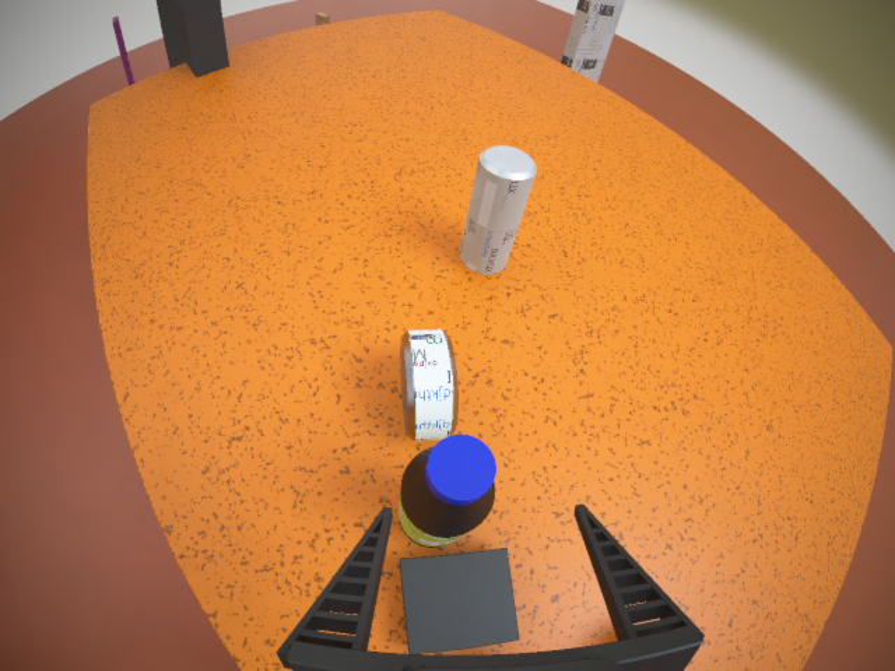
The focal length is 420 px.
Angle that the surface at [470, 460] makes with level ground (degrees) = 0
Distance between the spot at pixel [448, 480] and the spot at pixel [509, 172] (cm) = 26.3
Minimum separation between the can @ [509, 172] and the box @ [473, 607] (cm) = 27.3
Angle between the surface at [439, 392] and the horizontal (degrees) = 33
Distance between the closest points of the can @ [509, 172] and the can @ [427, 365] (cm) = 11.8
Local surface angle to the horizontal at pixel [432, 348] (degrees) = 12
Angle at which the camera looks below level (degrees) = 57
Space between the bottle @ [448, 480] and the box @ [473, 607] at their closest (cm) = 0.7
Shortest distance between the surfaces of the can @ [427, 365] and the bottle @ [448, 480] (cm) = 2.7
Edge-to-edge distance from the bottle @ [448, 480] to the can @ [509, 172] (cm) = 22.5
